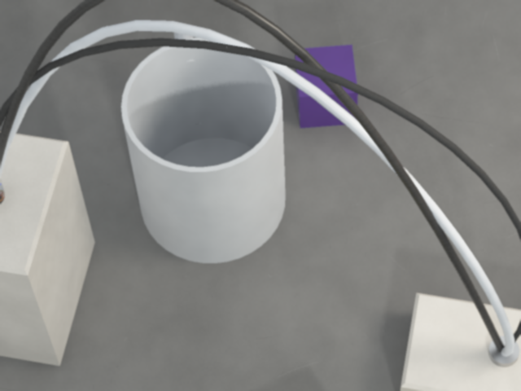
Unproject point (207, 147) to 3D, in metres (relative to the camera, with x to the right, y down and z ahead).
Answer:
(-0.034, -0.031, 0.991)

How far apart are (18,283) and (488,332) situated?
0.27 m

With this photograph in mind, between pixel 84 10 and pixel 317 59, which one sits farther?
pixel 317 59

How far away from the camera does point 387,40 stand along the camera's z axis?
103.2 cm

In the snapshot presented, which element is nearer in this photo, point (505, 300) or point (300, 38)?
point (505, 300)

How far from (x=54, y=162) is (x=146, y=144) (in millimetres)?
112

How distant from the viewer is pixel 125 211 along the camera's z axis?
0.97 metres

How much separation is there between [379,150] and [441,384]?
18.5 centimetres

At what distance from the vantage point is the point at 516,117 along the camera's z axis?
3.278 feet

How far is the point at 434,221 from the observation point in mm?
775

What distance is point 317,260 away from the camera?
95.3 cm

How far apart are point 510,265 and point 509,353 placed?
91 mm

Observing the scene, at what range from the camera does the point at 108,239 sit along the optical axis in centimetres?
96.5

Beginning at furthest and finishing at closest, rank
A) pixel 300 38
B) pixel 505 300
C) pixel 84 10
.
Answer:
1. pixel 300 38
2. pixel 505 300
3. pixel 84 10

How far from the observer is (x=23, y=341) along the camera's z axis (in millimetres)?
900

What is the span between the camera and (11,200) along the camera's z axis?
84.0 cm

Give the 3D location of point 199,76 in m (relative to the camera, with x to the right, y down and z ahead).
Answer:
(-0.036, -0.071, 0.933)

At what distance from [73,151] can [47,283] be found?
0.15 meters

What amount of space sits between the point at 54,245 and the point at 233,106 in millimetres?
158

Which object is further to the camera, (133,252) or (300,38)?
(300,38)

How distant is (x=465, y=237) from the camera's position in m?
0.96

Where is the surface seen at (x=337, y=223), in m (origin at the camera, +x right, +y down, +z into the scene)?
(0.048, 0.017, 0.965)

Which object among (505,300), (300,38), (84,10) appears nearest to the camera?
(84,10)
